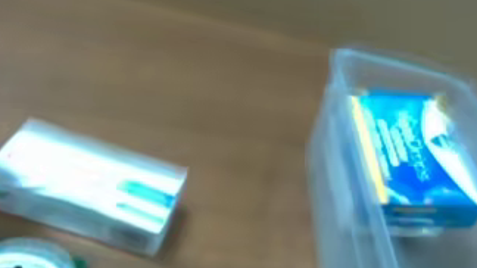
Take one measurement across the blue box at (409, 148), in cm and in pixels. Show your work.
Real span ~ 11.9 cm
Endpoints: (384, 90), (444, 227)
Apparent span = sqrt((444 - 384)**2 + (227 - 90)**2) = 150 px
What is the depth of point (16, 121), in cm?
37.3
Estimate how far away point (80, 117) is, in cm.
39.7
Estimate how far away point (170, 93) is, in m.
0.459
